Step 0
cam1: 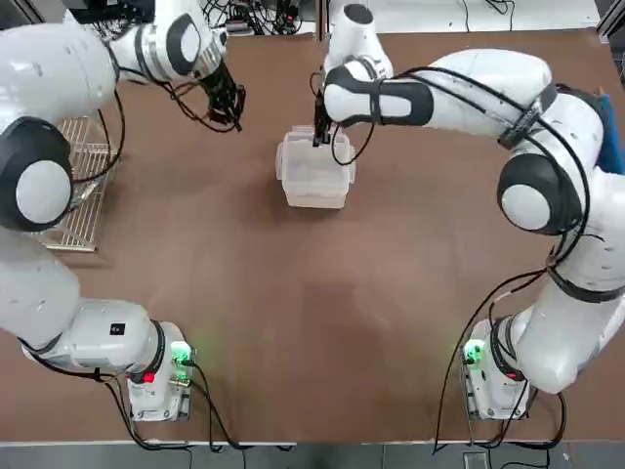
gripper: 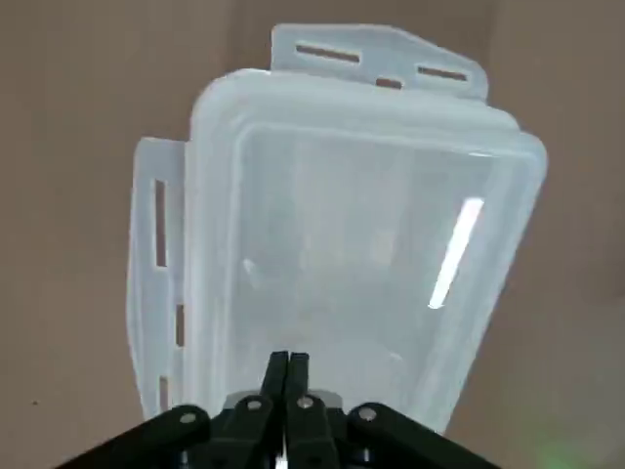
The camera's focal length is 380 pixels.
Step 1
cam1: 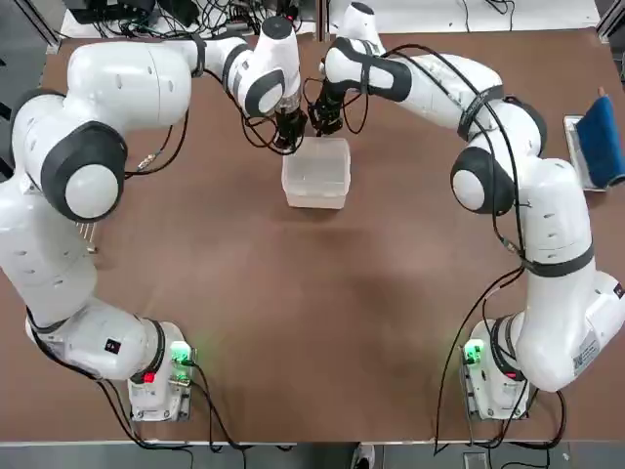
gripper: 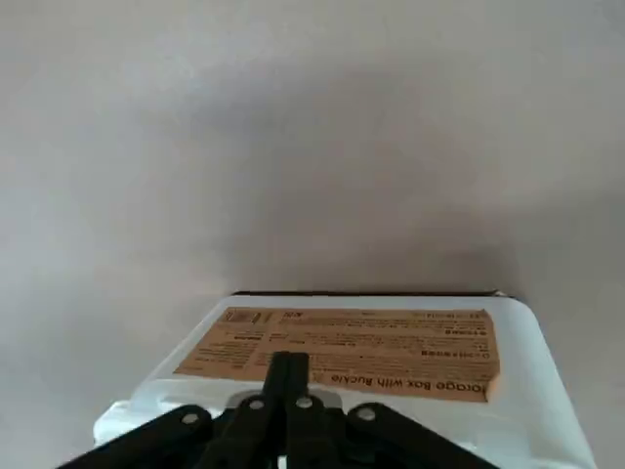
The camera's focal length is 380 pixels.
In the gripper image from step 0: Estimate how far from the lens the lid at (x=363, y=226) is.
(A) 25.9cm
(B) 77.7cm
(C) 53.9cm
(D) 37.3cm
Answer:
(A) 25.9cm
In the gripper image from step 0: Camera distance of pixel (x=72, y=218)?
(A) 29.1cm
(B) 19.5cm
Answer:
(A) 29.1cm
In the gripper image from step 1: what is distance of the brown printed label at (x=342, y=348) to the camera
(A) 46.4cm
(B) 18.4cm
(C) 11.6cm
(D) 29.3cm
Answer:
(B) 18.4cm
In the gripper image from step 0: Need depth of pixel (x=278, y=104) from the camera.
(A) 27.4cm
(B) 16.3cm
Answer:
(B) 16.3cm
